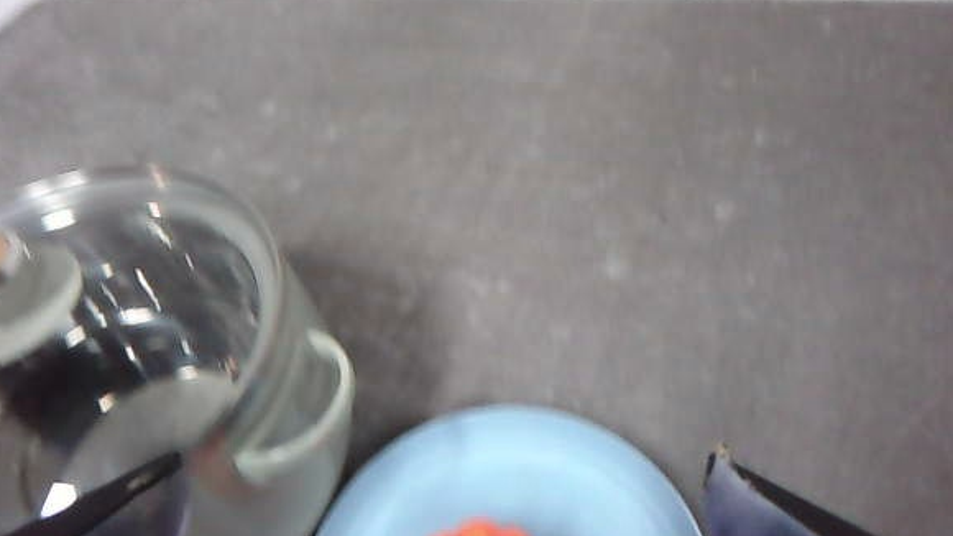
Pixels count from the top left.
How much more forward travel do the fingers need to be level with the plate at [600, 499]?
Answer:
~8.7 inches.
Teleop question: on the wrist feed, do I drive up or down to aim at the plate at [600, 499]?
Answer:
Down.
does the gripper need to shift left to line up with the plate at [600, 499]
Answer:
No.
